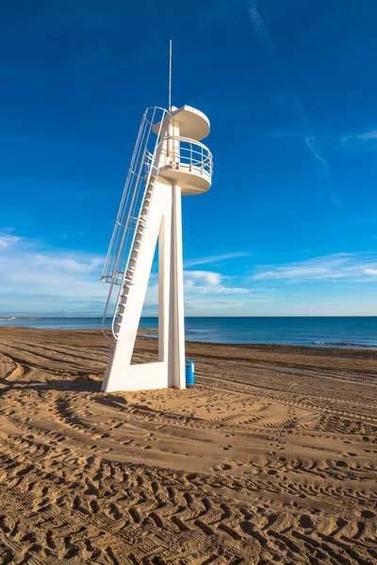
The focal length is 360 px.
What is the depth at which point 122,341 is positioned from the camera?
9211 mm

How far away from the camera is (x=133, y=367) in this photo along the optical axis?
9555 mm

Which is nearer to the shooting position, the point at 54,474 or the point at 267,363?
the point at 54,474

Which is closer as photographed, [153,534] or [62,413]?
[153,534]

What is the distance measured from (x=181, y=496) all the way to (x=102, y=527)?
3.25 ft

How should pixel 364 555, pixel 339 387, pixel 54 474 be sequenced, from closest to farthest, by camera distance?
pixel 364 555, pixel 54 474, pixel 339 387

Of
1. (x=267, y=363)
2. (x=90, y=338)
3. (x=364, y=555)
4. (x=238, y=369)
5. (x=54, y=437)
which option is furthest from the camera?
(x=90, y=338)

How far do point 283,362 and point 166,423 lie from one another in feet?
42.9

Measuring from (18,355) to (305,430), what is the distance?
16306 mm

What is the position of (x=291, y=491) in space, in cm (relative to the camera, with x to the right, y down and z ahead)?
(123, 249, 435)

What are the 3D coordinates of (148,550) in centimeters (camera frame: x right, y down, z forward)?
(-36, 238, 324)

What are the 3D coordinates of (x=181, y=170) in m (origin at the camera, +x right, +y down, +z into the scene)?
(-0.20, -3.11, 10.14)

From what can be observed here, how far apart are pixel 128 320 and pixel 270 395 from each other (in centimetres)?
446

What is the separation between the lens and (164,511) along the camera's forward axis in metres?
3.87

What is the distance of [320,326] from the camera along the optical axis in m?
78.9

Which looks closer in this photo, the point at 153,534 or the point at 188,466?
the point at 153,534

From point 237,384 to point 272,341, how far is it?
27.3 metres

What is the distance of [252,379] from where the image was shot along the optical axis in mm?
13062

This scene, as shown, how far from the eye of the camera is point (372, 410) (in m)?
8.44

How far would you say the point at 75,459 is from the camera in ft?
17.4

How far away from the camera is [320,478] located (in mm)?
4711

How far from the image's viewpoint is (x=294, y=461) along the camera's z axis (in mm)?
5207

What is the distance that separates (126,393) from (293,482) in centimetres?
532
